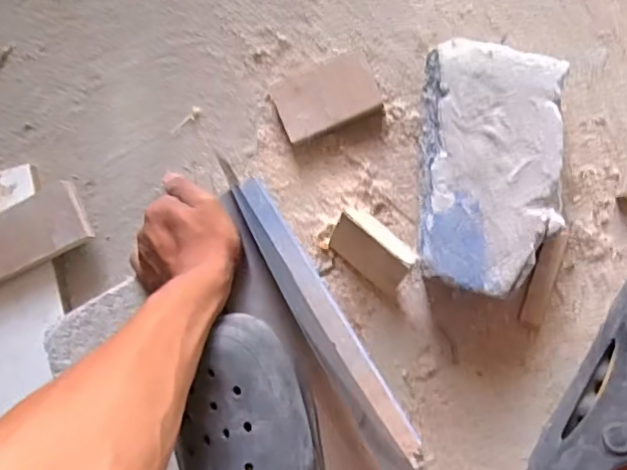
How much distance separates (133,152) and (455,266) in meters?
0.354

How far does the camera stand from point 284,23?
57.7 centimetres

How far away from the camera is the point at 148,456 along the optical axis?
0.288 meters

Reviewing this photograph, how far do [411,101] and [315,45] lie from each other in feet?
0.367

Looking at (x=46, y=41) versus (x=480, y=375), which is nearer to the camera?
(x=480, y=375)

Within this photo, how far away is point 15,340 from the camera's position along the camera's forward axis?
0.608 meters

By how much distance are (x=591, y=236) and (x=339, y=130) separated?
0.261 m

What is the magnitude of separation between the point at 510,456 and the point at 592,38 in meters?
0.407

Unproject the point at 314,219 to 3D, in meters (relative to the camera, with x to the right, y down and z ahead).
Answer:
(0.001, -0.015, 0.563)

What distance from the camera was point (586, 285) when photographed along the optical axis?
521 mm

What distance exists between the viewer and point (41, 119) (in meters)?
0.627

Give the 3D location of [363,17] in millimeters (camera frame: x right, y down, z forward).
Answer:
(50, -216, 562)

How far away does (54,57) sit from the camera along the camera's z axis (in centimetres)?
63.1

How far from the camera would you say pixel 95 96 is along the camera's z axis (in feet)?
2.025

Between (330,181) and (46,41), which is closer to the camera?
(330,181)

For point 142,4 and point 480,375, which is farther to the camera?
point 142,4

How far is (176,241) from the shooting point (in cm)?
46.2

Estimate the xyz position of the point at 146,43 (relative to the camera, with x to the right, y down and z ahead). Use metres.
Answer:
(-0.175, -0.201, 0.609)

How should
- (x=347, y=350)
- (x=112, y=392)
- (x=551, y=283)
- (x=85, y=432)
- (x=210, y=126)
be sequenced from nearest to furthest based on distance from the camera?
(x=85, y=432) → (x=112, y=392) → (x=347, y=350) → (x=551, y=283) → (x=210, y=126)

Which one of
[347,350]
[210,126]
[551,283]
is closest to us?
[347,350]

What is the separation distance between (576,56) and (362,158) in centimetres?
22.5

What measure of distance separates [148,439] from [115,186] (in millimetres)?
374

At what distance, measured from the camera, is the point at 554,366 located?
525mm
